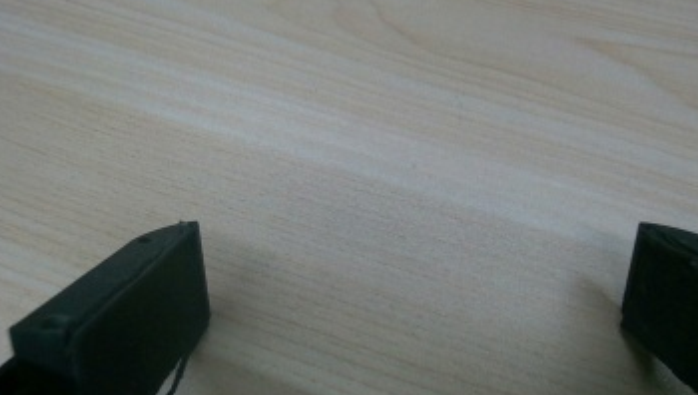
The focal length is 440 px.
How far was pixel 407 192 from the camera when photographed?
114 mm

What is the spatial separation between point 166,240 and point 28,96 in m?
0.10

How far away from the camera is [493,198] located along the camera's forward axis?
4.41 inches

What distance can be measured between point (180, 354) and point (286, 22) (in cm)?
11.0

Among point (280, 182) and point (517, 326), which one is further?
point (280, 182)

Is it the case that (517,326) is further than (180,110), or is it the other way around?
(180,110)

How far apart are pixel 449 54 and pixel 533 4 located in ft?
0.13

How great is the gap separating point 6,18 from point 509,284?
0.586ft

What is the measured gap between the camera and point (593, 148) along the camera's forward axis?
0.386 ft

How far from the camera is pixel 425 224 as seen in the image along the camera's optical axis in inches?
4.31

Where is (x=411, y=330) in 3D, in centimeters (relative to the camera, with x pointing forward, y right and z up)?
(9.8, 1.4, -3.0)

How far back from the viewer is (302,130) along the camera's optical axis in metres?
0.12

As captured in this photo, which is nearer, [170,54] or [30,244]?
[30,244]

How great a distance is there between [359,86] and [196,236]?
72 millimetres

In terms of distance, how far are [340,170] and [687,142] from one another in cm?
9.9

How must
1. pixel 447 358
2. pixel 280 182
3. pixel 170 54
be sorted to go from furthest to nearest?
pixel 170 54
pixel 280 182
pixel 447 358

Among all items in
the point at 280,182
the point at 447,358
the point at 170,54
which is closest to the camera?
the point at 447,358

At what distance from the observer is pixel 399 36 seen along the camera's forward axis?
0.461 feet

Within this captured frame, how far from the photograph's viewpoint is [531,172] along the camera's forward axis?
0.12 m

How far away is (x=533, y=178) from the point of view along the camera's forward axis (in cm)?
11.4

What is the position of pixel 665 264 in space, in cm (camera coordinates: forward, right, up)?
(7.1, 5.5, -1.2)

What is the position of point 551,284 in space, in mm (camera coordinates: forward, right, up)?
(101, 49, -21)

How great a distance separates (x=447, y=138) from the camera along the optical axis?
0.397 feet
